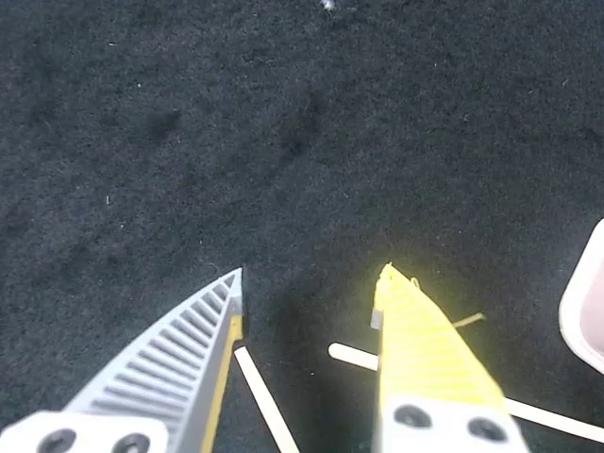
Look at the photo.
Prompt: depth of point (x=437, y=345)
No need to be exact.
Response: roughly 10 cm

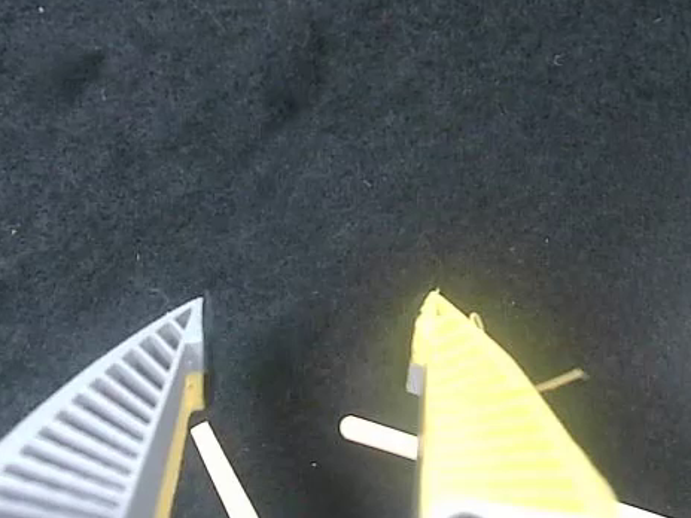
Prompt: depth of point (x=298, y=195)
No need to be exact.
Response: roughly 17 cm

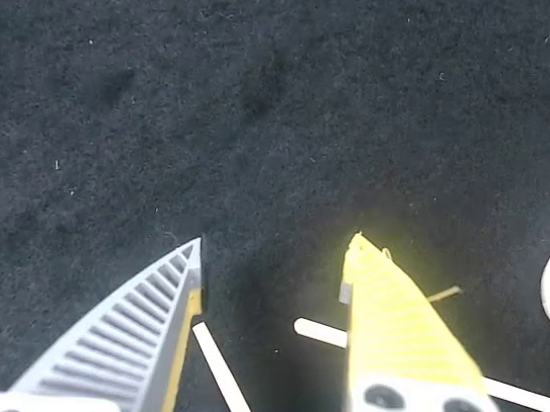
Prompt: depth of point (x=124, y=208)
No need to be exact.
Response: roughly 16 cm

